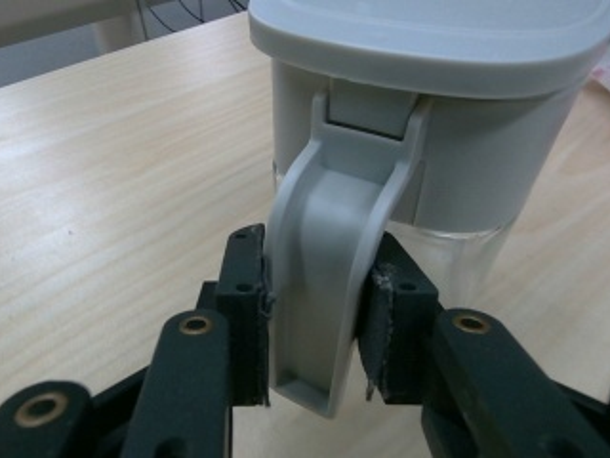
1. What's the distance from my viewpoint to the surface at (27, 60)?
approx. 179.1 cm
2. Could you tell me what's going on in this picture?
A black two-fingered gripper is positioned around the grey handle of a lidded container with a clear lower part. The container is over a light wood-grain tabletop, and some dark cables show in the background.
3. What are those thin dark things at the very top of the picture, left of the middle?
They look like thin black cables or wires.
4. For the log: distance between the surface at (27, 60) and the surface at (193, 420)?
approx. 228.9 cm
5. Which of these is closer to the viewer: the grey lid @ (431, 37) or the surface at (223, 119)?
the grey lid @ (431, 37)
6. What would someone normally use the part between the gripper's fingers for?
It is a handle, used for holding and lifting the container.
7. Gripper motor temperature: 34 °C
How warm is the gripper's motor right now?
The gripper motor is at 34 °C.
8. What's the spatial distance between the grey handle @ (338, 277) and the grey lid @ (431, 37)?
approx. 4.6 cm
